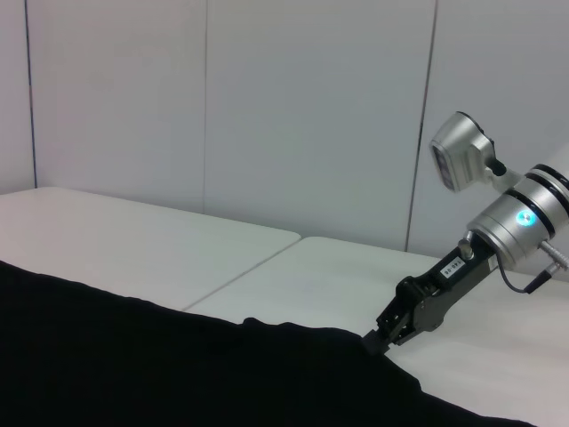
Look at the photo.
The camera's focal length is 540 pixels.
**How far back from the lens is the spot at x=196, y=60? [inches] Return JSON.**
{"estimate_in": 37.2}

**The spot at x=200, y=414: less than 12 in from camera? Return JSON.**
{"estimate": false}

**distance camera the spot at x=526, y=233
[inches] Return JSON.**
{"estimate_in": 18.7}

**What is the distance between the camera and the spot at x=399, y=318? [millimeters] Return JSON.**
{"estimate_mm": 487}

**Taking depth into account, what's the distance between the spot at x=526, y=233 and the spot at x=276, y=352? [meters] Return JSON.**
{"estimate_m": 0.244}

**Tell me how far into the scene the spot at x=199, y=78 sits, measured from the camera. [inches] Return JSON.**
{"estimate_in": 37.4}

